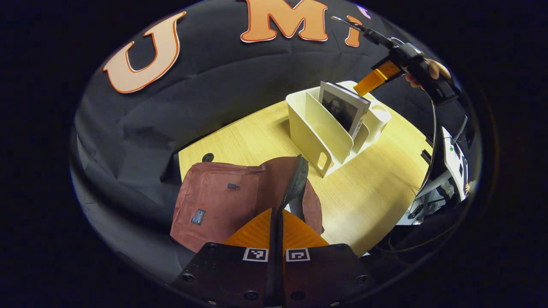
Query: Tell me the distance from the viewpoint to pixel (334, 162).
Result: 437 millimeters
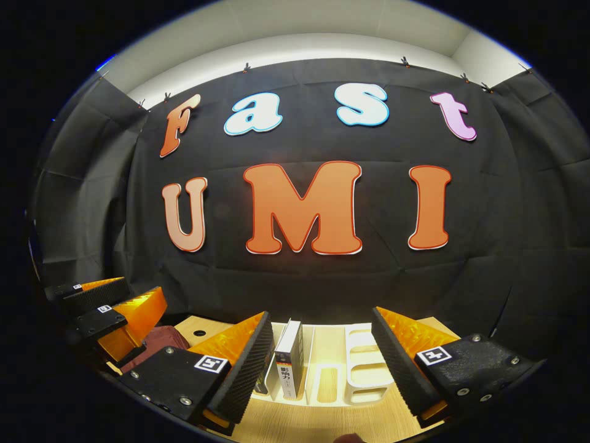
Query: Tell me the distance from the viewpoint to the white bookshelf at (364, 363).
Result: 290 millimeters
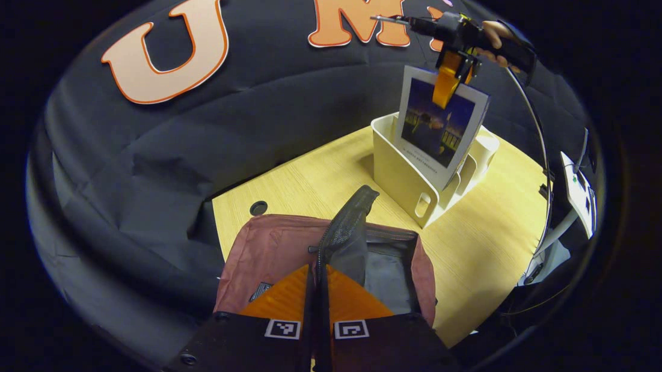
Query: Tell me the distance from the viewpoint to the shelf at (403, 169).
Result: 397 millimeters
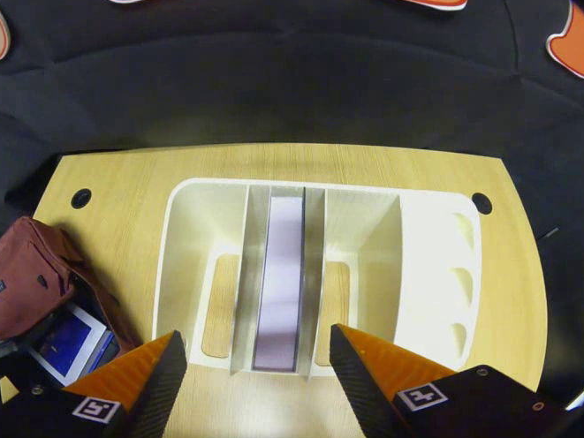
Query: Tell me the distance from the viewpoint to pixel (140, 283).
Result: 401 millimeters
